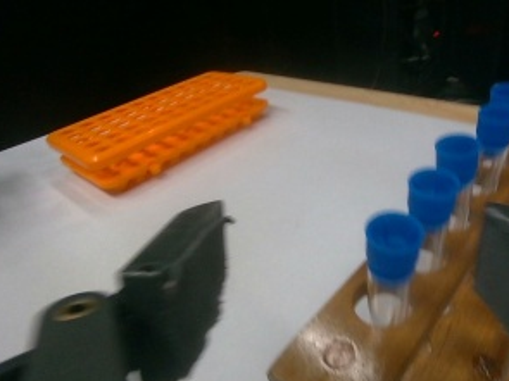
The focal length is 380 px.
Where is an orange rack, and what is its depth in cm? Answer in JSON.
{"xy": [121, 145], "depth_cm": 37.5}
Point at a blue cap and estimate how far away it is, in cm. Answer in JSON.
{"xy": [394, 230], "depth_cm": 10.3}
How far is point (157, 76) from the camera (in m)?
1.226
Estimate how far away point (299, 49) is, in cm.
163.6
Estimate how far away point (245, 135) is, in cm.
47.0
